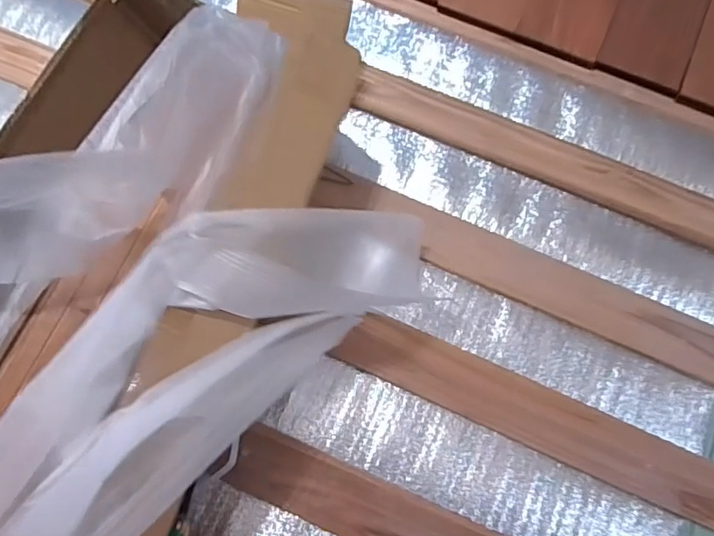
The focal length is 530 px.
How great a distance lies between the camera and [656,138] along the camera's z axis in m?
0.804

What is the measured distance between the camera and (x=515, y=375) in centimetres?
68.2

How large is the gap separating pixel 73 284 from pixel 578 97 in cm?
74.3

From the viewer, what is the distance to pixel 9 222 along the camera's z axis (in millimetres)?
505

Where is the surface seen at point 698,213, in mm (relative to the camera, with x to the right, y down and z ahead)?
(479, -74, 748)

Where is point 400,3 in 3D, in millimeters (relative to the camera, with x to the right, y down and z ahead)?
(70, -421, 892)

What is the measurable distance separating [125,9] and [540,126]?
60.2 centimetres

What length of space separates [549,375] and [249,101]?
1.608 feet

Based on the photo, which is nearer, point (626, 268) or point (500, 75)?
point (626, 268)

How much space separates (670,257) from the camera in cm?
72.7

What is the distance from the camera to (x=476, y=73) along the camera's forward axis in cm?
84.3

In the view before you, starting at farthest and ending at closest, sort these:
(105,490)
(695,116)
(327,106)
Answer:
(695,116) → (327,106) → (105,490)

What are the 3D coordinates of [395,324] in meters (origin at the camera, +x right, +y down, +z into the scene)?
(0.051, 0.077, 0.692)

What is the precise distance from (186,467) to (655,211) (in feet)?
2.241

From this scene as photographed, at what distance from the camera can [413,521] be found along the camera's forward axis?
60.0cm

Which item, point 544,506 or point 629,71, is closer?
point 544,506

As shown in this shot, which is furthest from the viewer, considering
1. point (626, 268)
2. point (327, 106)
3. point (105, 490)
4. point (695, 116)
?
point (695, 116)

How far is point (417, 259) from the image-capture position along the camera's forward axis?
720 millimetres

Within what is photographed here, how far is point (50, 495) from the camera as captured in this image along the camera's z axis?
1.296 feet

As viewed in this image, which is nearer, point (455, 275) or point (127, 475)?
point (127, 475)

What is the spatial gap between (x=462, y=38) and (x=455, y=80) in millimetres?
79

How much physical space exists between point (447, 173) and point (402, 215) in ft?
0.409

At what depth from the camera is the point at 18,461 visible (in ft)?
1.391
